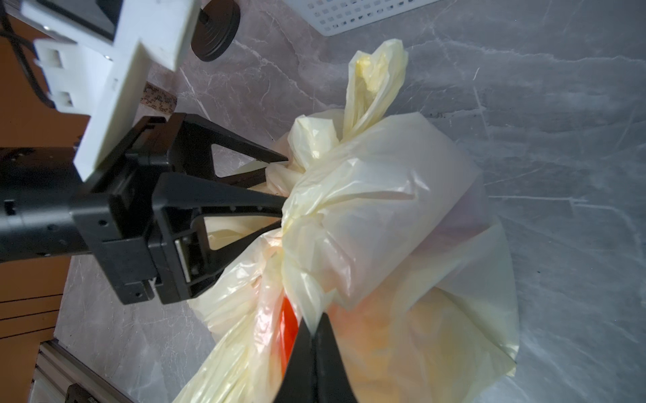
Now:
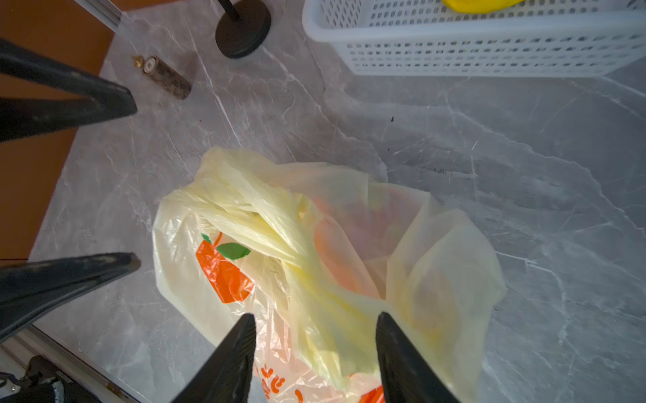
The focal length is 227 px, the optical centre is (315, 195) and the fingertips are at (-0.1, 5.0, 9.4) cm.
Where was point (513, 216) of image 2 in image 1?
[542, 146]
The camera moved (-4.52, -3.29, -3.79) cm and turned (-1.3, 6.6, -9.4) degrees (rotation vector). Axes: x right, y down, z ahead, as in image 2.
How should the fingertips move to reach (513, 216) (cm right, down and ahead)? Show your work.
In image 1: (542, 146)
Lens distortion: small, but non-square pixels can throw off triangulation
Estimated depth ≈ 23.9 cm
Right of the camera = (x - centre x) * depth / focal length = (513 - 315) * 23.9 / 227 = 20.8 cm
Down from the camera = (y - centre y) * depth / focal length = (216 - 195) * 23.9 / 227 = 2.2 cm
Offset = (right, down, depth) - fingertips = (20.8, 2.2, 23.9) - (-0.1, 5.0, 9.4) = (20.9, -2.8, 14.5) cm
Would closing now pinch that exact spot? no
